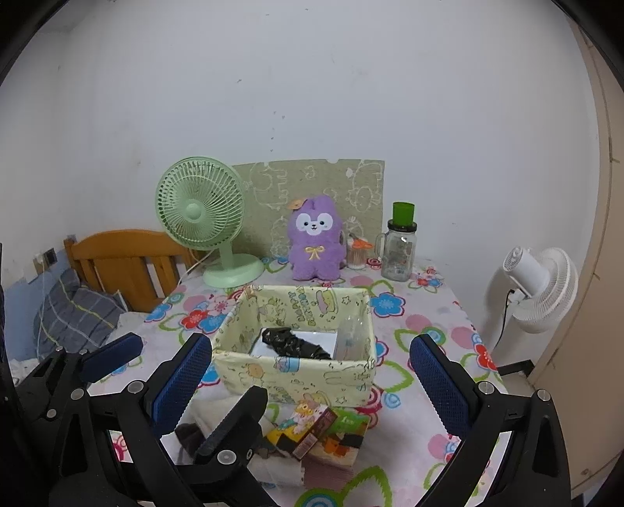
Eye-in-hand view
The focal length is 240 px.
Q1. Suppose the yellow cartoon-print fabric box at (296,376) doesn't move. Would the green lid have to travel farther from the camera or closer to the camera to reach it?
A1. closer

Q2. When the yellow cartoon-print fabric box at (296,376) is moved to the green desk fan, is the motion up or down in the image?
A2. up

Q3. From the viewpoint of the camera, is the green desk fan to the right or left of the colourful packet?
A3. left

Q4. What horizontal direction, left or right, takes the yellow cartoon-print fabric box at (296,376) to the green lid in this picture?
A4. right

